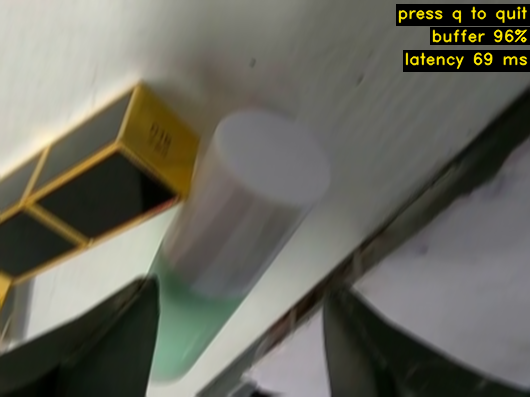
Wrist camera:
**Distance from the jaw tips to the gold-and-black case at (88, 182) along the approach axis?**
0.6cm

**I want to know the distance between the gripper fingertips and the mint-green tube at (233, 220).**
3.5cm

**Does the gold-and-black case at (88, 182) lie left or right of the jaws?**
Left

